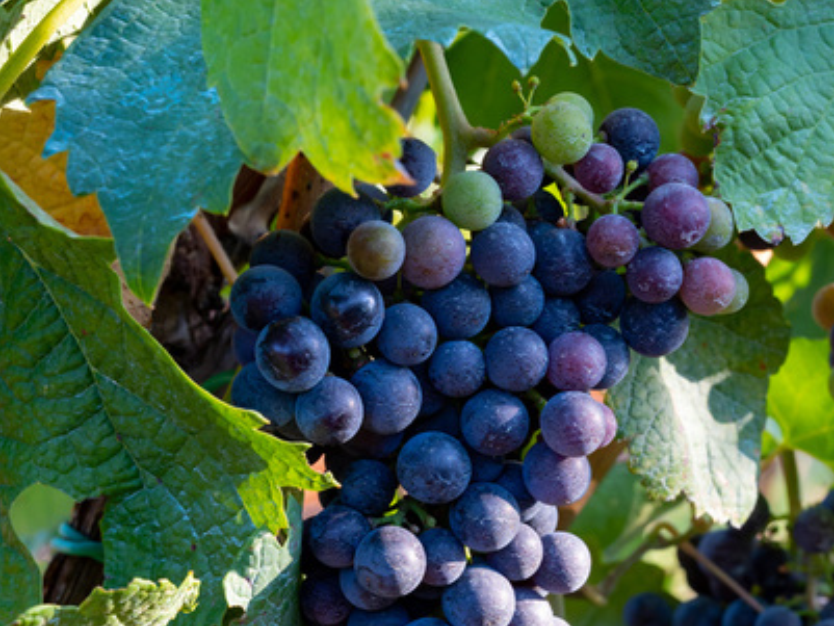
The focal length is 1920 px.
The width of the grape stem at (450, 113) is 0.6 cm.
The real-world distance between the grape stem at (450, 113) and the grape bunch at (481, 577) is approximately 10.3 cm.
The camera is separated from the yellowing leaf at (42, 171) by 44.5 cm.
